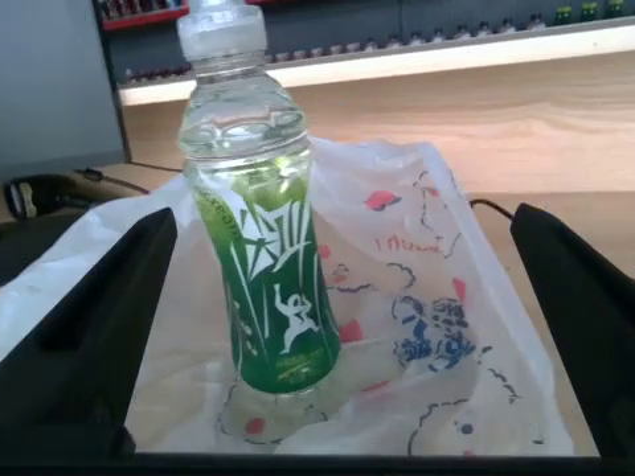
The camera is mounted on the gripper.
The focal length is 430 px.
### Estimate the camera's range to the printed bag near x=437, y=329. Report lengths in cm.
31.4 cm

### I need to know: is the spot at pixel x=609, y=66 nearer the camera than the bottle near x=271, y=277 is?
Nope

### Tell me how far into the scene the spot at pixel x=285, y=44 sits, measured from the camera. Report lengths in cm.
197.0 cm

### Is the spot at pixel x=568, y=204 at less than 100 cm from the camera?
Yep

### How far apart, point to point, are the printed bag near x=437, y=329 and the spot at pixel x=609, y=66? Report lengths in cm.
34.6 cm

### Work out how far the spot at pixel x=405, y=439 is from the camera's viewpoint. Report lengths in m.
0.235 m

